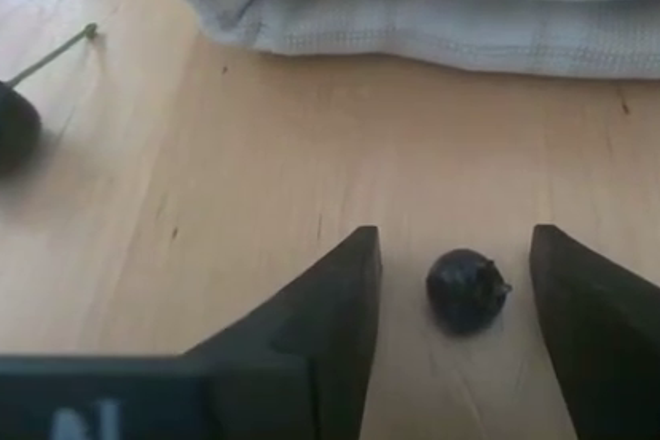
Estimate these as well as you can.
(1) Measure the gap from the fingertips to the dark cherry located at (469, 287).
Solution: I'd put it at 6 mm.
